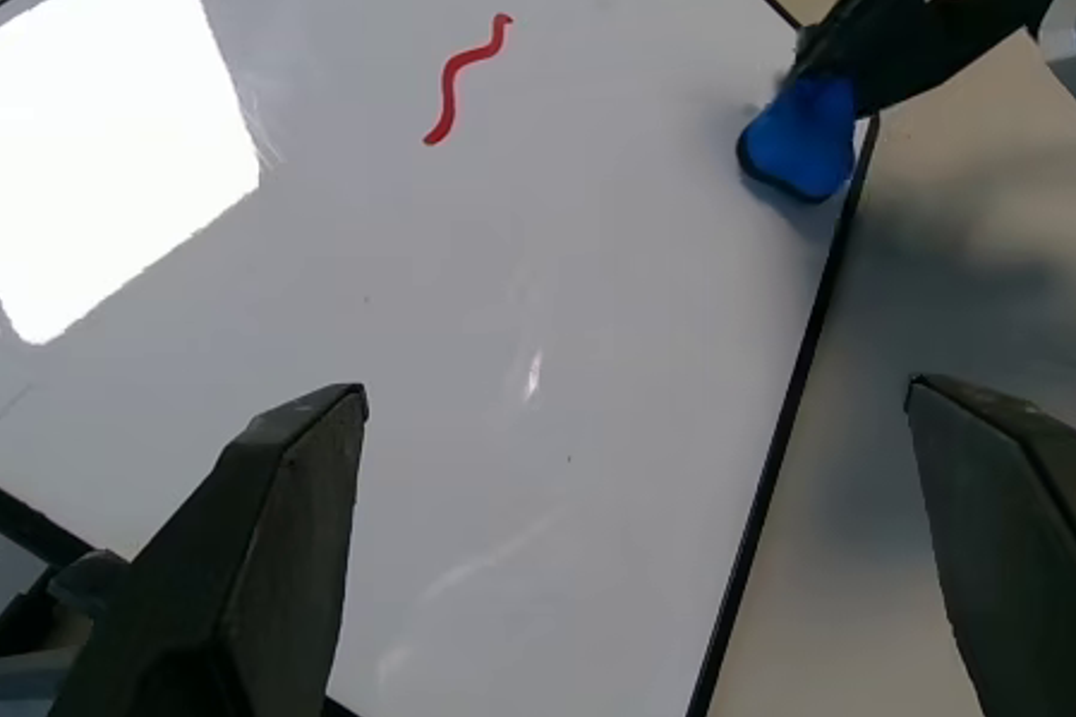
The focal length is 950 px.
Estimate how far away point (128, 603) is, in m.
0.080
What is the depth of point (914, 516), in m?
0.235
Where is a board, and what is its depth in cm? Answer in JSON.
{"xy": [152, 205], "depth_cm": 18.7}
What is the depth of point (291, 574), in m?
0.094
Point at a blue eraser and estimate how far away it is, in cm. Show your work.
Pixel: (796, 145)
Edge pixels: (796, 80), (796, 197)
Size in the image = 197 - 80 = 117 px
True size: about 3.7 cm
Distance from the camera = focal length * true size / size in the image = 950 * 3.7 / 117 = 30.0 cm
